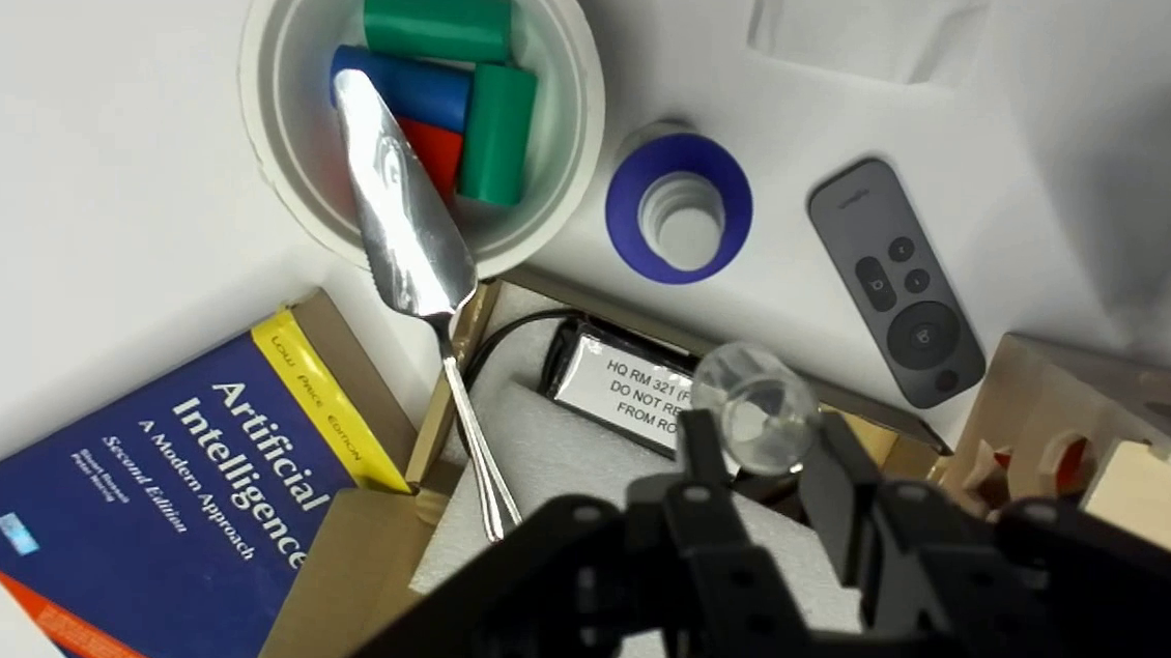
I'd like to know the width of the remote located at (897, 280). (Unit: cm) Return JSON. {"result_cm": 5}
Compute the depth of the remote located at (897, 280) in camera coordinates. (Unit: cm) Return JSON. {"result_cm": 40}
